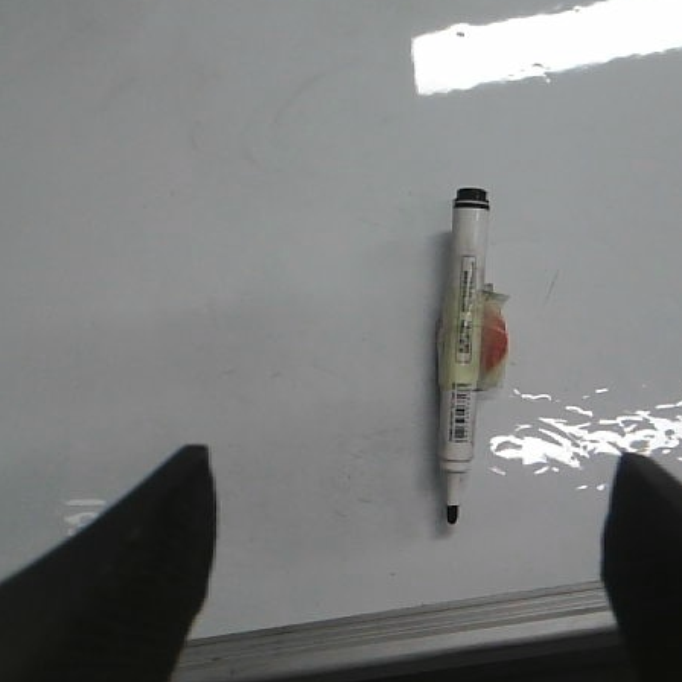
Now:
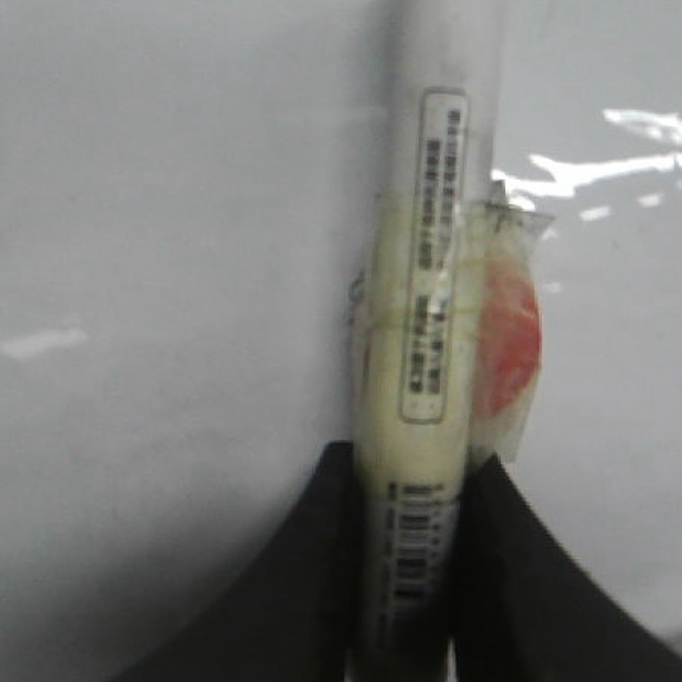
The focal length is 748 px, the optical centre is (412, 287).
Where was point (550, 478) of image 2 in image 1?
[536, 483]
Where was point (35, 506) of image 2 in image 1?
[326, 458]
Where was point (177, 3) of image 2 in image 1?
[421, 277]
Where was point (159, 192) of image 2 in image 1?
[401, 341]
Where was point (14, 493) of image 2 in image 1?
[319, 451]
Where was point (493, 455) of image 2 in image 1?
on the gripper
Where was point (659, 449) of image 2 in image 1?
[584, 478]
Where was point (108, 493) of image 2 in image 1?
[356, 458]
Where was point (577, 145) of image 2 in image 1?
[559, 347]
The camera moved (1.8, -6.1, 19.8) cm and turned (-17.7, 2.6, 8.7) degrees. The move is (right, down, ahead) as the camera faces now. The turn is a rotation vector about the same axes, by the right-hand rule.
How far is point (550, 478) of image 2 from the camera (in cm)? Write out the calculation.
Same point in image 1: (536, 483)
Lens distortion: small
With the camera's turn undone = (536, 483) rotated by (17.7, -2.6, -8.7) degrees = (508, 230)
Shift in y = 230 - 478 = -248 px
Pixels from centre = 230 - 287 = -57 px
Depth = (focal length * move down - pixels from centre * move ahead) / shift = (748 * (-6.1) - (-57) * 19.8) / (-248) = (-4562.8 - (-1128.6)) / (-248) = -3434.2 / (-248) = 13.8 cm
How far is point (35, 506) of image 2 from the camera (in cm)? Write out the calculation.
Same point in image 1: (326, 458)
Lens distortion: small
With the camera's turn undone = (326, 458) rotated by (17.7, -2.6, -8.7) degrees = (303, 238)
Shift in x = 303 - 35 = 268 px
Pixels from centre = 303 - 412 = -109 px
Depth = (focal length * move right - pixels from centre * move ahead) / shift = (748 * 1.8 - (-109) * 19.8) / 268 = (1346.4 - (-2158.2)) / 268 = 3504.6 / 268 = 13.1 cm
